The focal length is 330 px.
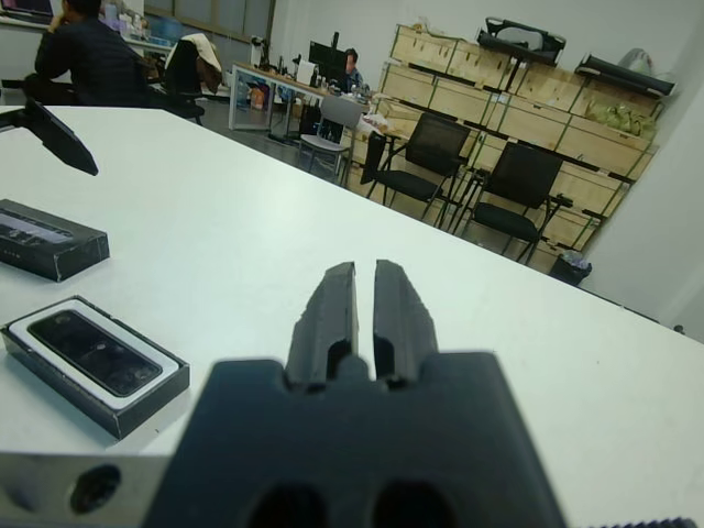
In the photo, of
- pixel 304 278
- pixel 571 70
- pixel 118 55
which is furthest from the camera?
pixel 571 70

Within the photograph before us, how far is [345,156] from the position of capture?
3.448m

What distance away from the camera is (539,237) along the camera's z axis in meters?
2.567

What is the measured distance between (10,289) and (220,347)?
17.1cm

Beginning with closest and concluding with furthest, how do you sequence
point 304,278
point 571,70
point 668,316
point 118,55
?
point 304,278, point 118,55, point 668,316, point 571,70

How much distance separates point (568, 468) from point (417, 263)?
1.032 feet

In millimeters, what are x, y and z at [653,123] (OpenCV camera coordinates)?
(2486, -1357, 2723)

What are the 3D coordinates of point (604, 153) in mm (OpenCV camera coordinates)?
(2029, -1085, 2722)

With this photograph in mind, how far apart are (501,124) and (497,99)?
0.872ft

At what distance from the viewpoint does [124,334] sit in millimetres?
216

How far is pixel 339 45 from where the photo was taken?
4163 mm

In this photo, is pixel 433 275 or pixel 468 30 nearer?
pixel 433 275

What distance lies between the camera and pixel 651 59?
2.699 metres

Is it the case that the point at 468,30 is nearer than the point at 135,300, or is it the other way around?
the point at 135,300

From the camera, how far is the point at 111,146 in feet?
1.827

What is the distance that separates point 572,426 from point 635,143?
131.48 inches

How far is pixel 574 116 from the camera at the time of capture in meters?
2.731

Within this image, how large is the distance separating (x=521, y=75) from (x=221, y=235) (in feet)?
12.434

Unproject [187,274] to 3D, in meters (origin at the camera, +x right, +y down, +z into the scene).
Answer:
(-0.175, -0.008, 0.326)

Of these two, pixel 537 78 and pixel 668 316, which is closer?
pixel 668 316

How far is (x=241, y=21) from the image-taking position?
4.359m

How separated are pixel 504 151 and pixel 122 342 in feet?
10.262

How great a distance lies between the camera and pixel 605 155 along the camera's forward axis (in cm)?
272.4
